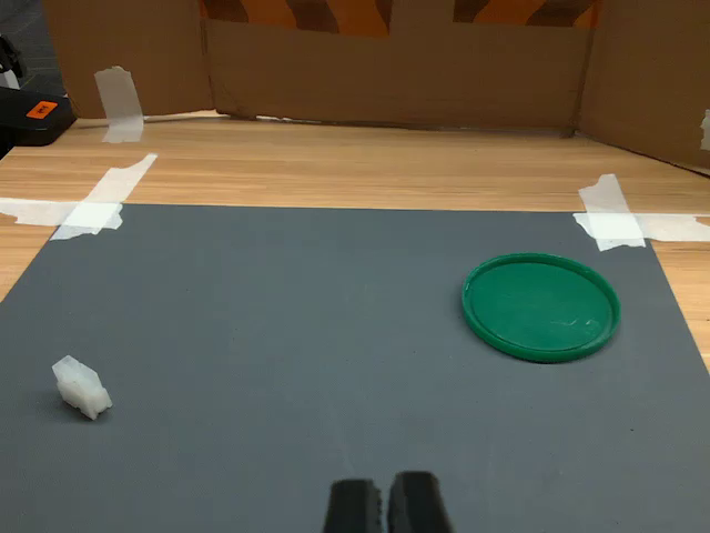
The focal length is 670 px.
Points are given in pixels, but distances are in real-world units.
point-to-point distance the spot at column 614, row 466–the spot at column 240, row 204 - 12 inches
point-to-point distance the spot at column 388, row 245–the spot at column 298, row 44 - 8 inches
point-to-point distance the spot at column 392, row 264–the spot at column 445, row 61 - 8 inches
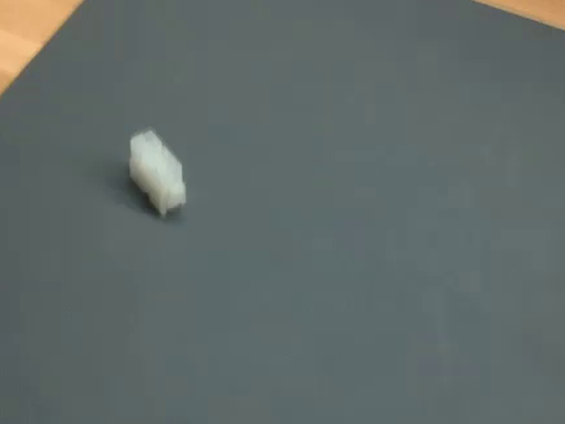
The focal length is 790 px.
point-to-point distance the spot at column 300, row 242–the spot at column 76, row 208 - 4 inches
point-to-point distance the spot at column 143, row 26–the spot at column 542, row 11 - 8 inches
point-to-point distance the spot at column 30, row 177–the spot at column 154, row 47 - 4 inches
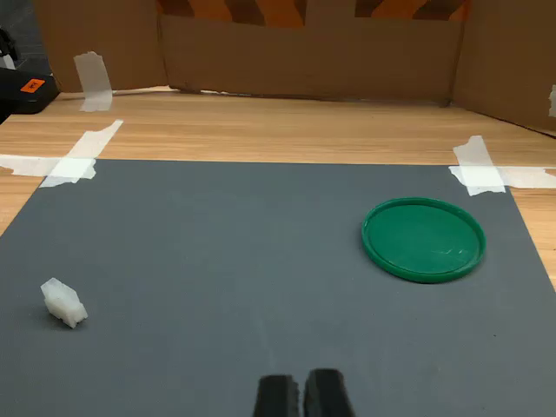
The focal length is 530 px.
point-to-point distance the spot at column 526, row 143–the spot at column 442, row 319 - 10 inches
point-to-point distance the spot at column 225, row 22–the spot at column 306, row 115 - 5 inches
point-to-point distance the spot at column 438, row 284–the spot at column 255, row 121 - 11 inches
